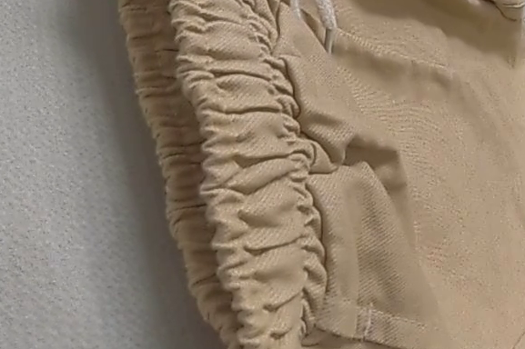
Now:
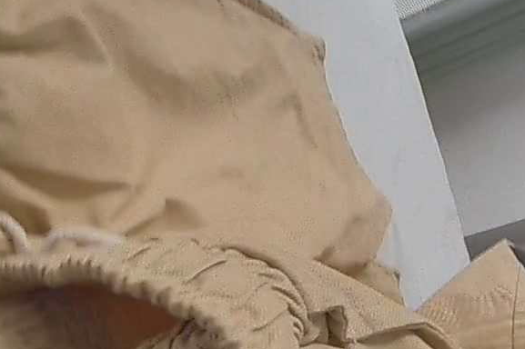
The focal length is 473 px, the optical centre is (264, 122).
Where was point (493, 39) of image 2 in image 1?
out of view
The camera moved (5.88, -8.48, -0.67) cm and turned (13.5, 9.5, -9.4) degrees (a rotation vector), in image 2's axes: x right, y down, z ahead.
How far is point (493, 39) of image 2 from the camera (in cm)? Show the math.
Match in image 1: out of view, so can't triangulate
Depth by eye ≈ 195.4 cm
